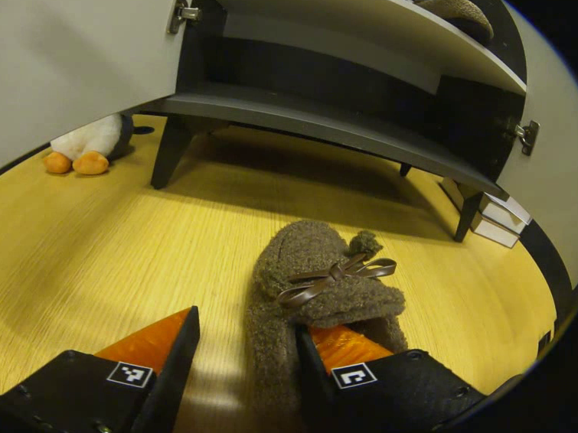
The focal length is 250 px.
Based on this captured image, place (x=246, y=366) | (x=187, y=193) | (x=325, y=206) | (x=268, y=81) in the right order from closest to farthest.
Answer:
1. (x=246, y=366)
2. (x=187, y=193)
3. (x=325, y=206)
4. (x=268, y=81)

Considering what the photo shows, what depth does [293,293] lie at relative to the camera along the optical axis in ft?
0.41

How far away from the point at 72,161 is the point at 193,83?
224mm

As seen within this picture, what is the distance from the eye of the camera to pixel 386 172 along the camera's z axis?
532mm

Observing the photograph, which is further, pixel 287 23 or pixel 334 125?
pixel 287 23

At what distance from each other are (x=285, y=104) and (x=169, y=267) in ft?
0.82

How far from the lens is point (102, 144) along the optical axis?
0.26 m

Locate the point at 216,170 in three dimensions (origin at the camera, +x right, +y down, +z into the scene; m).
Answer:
(-0.107, -0.077, 0.345)

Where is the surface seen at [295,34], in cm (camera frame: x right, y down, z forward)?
(3.1, -38.6, 33.8)

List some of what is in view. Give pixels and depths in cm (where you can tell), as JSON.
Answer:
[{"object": "shoe cabinet", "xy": [314, 122], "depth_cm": 22.4}, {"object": "plush toy", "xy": [88, 149], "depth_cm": 24.4}, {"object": "wooden floor", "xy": [69, 271], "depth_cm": 14.3}, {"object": "ribbon bow", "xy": [321, 279]}]

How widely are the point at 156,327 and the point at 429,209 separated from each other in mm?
485

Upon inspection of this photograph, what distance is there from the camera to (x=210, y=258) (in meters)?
0.21

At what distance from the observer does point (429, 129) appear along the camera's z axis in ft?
1.51

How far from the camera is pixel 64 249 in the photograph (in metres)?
0.16

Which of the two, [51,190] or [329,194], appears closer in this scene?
[51,190]

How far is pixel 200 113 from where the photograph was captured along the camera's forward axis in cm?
20.6

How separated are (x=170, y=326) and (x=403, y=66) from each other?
23.22 inches

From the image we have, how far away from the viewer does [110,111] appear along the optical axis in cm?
11.7
